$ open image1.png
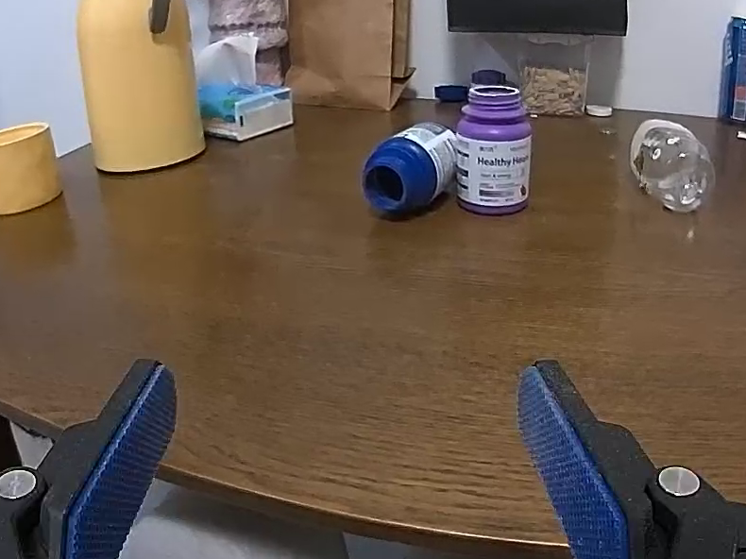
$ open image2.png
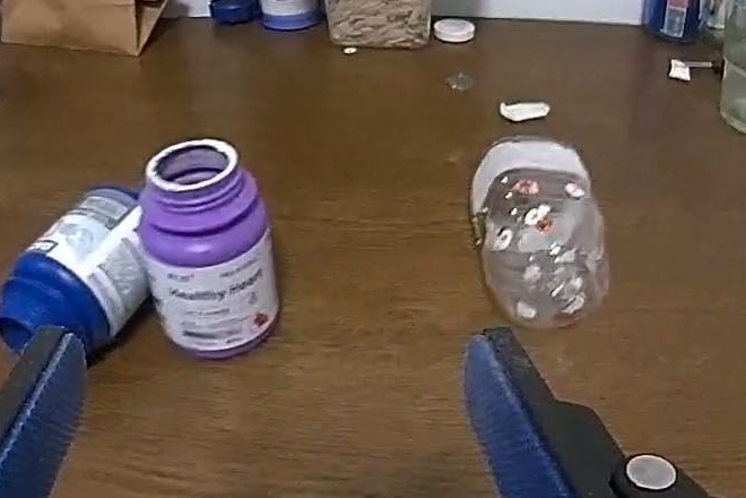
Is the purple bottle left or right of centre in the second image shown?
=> Left
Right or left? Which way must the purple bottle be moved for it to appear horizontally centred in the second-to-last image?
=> Left
